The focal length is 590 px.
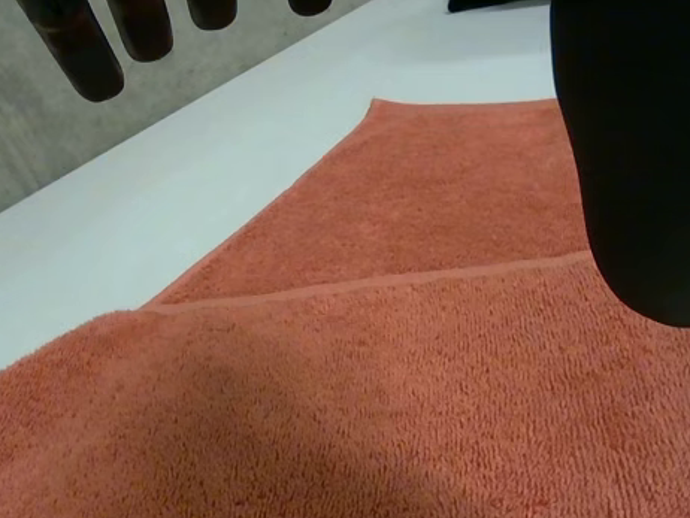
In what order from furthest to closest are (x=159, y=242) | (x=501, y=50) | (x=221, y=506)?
1. (x=501, y=50)
2. (x=159, y=242)
3. (x=221, y=506)

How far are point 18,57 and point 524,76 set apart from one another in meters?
0.486

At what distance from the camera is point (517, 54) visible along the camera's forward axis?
501mm

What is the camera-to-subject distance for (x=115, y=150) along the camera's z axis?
0.639m

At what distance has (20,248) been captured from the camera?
18.99 inches

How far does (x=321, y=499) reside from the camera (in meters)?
0.195

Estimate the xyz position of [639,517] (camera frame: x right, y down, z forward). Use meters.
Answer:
(0.081, 0.071, 0.166)

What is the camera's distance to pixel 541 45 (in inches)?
19.78

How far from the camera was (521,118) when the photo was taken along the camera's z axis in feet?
1.277

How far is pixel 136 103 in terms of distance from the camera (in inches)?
26.34

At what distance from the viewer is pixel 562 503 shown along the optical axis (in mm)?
174

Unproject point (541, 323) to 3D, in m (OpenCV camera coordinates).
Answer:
(0.076, 0.025, 0.232)

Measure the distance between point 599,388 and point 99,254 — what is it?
345 millimetres

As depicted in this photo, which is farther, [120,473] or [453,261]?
[453,261]

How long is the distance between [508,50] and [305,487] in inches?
17.26

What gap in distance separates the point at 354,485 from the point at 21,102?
1.835ft

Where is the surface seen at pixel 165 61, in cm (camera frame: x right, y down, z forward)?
(-21.6, -23.6, 68.4)

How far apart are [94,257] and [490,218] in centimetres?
28.2

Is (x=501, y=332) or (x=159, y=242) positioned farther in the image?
(x=159, y=242)

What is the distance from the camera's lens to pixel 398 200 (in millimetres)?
346

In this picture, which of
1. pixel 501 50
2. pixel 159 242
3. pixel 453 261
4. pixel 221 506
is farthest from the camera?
pixel 501 50

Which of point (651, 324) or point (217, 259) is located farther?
point (217, 259)

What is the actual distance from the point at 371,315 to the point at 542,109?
0.714 ft
